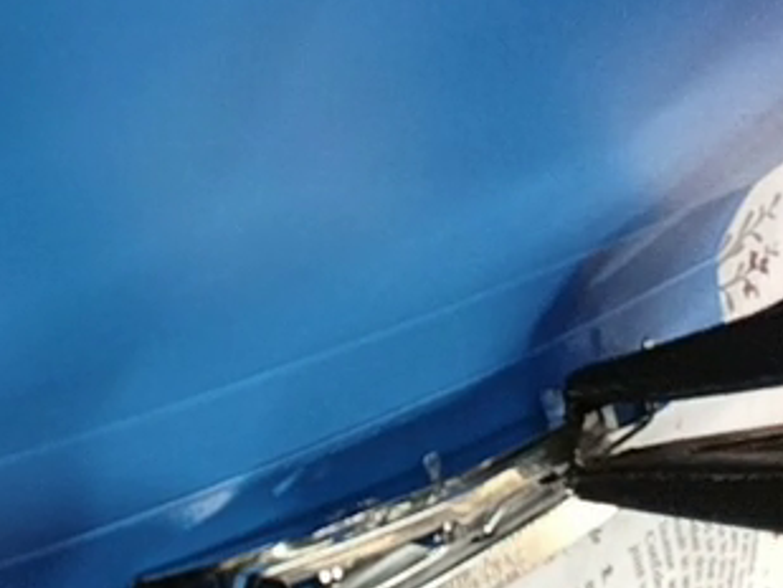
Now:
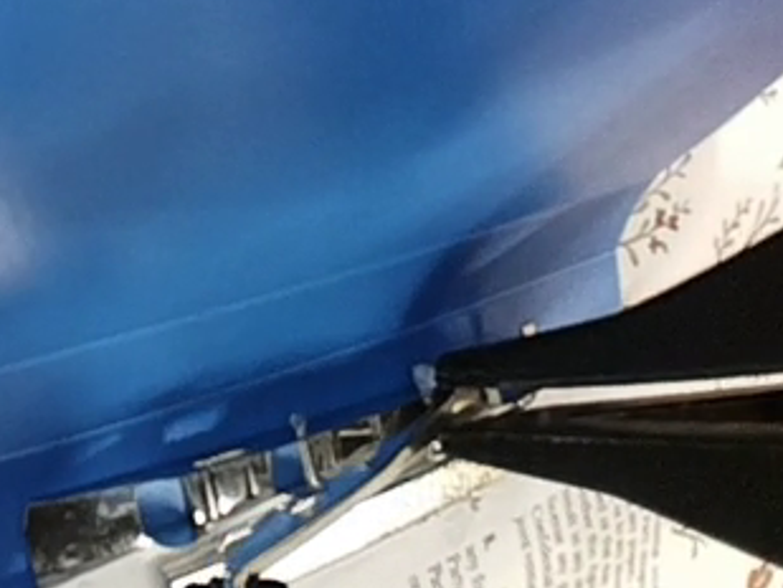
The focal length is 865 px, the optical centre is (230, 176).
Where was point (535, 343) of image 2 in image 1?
moved
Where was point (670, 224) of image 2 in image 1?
[761, 267]
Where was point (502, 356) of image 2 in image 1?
moved
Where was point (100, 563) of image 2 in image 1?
out of view
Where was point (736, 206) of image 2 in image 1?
out of view
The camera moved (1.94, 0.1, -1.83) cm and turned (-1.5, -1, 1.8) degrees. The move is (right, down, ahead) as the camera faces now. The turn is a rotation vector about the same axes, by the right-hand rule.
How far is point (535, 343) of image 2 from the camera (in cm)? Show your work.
In image 1: it moved, so can't triangulate
Estimated depth ≈ 12.1 cm
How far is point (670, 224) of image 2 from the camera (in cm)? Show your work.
In image 1: (761, 267)
Lens distortion: too large to triangulate
Estimated depth ≈ 17.6 cm
